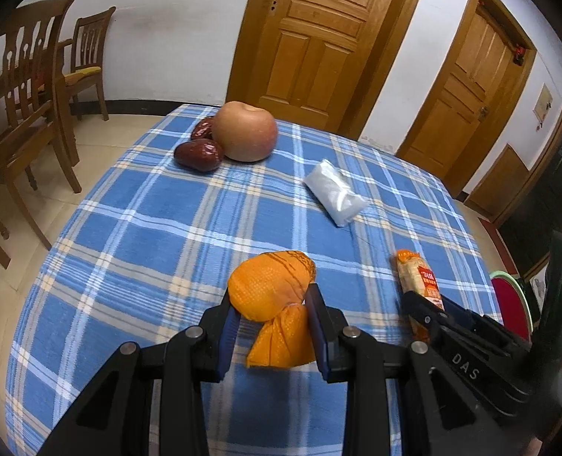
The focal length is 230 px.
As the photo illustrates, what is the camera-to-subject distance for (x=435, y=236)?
25.9cm

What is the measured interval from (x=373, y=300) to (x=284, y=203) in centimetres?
12.0

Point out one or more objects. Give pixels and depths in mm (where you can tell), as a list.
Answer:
- apple [245,131]: 212 mm
- white plastic packet [332,192]: 215 mm
- blue plaid tablecloth [149,245]: 152 mm
- red stool [511,304]

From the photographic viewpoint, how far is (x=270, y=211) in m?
0.21

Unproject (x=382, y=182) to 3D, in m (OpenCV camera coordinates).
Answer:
(0.148, -0.067, 0.305)

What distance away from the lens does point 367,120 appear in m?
1.39

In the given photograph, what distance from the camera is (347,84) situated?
1.38 meters

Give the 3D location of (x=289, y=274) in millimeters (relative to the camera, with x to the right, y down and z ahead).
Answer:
(4, 22, 109)

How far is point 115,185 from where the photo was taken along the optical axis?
0.18 meters

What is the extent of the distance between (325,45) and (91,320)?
1.75 m

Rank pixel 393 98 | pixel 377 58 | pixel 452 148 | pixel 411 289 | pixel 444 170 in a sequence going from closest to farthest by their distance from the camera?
pixel 411 289 < pixel 377 58 < pixel 393 98 < pixel 452 148 < pixel 444 170

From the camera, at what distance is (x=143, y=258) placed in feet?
0.47

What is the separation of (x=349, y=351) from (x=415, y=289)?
127 mm

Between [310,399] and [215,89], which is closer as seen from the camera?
[310,399]

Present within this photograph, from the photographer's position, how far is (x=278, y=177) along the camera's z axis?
0.24 metres

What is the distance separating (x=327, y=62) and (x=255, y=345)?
1.73 m

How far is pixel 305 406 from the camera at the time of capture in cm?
10.7

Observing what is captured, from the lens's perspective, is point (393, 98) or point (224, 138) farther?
point (393, 98)
